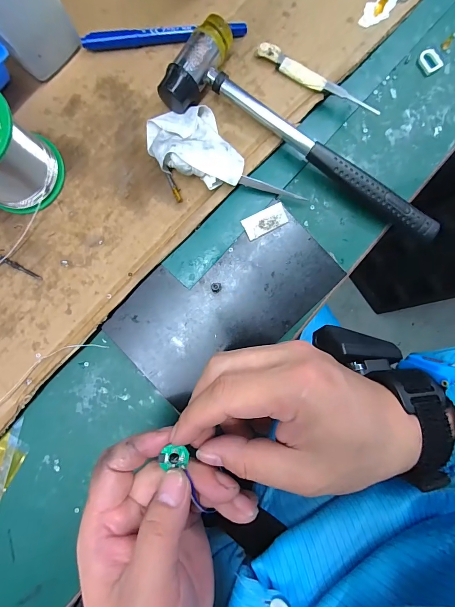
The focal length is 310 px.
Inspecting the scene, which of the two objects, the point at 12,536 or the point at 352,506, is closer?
the point at 352,506

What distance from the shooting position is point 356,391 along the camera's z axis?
16.6cm

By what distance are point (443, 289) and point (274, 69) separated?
0.70 m

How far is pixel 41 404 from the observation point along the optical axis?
272 millimetres

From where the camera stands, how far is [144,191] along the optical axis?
0.27 metres

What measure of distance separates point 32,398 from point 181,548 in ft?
0.55

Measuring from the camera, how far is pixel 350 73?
281mm

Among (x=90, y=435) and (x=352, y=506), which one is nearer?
(x=352, y=506)

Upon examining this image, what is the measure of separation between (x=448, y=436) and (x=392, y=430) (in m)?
0.04

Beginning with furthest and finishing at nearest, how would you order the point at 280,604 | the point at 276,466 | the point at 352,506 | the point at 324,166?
the point at 324,166 → the point at 352,506 → the point at 280,604 → the point at 276,466

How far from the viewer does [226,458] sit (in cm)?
17.8

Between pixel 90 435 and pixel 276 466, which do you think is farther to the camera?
pixel 90 435

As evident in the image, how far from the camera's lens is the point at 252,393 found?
0.523ft

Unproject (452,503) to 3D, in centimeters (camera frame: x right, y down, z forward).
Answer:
(17.5, 15.6, 24.3)

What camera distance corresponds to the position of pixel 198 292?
0.28 metres

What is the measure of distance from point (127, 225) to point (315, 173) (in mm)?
174

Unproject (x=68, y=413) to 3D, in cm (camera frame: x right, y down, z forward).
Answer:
(-13.9, 9.7, 27.3)

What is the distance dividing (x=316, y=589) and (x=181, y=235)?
27.5cm

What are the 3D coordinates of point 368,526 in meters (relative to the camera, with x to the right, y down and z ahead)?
(0.103, 0.163, 0.227)

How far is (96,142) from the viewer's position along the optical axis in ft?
0.89

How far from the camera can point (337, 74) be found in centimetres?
27.6

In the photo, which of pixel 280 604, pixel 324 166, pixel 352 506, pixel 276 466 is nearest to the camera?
pixel 276 466

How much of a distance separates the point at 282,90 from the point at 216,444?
0.957 feet
